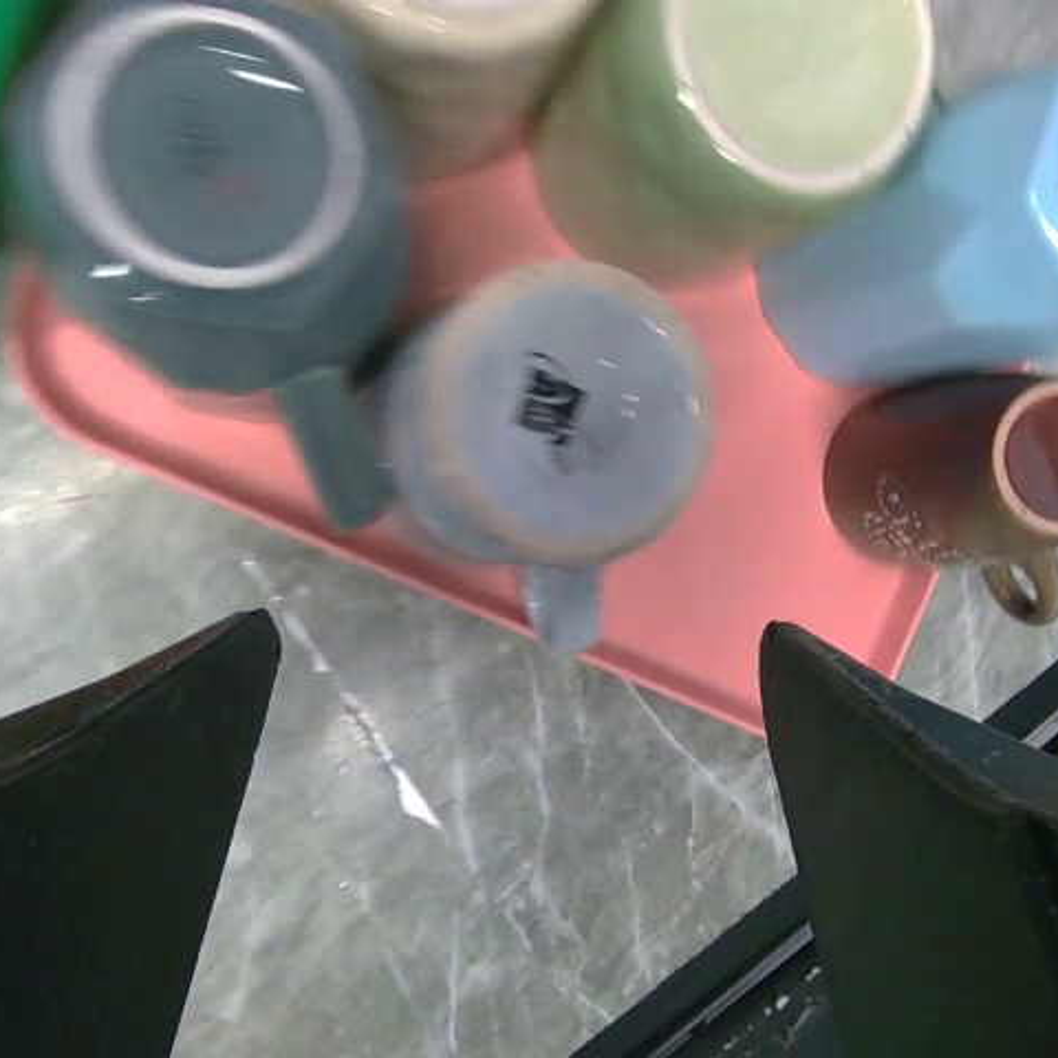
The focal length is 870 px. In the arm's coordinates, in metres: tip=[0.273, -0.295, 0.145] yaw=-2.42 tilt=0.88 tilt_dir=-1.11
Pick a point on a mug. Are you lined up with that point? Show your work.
Mug: pixel (984, 472)
Where the gripper would land if lowered straight down: (413, 575)
Offset right in the image ~ 0.141 m
Offset up in the image ~ 0.032 m
Image right, in the arm's axes = (cos(yaw), sin(yaw)) = (cos(-2.42), sin(-2.42)) = (-0.751, -0.661)
Image up, in the arm's axes = (-sin(yaw), cos(yaw)) = (0.661, -0.751)
Move = offset right * image right + offset up * image up = 0.141 * (-0.751, -0.661) + 0.032 * (0.661, -0.751) = (-0.085, -0.117) m
Goal = tip + move = (0.273, -0.295) + (-0.085, -0.117) = (0.188, -0.412) m
Distance to move = sqrt((-0.085)**2 + (-0.117)**2) = 0.145 m
Lined up (within 0.02 m)? 0.145 >= 0.02, so no
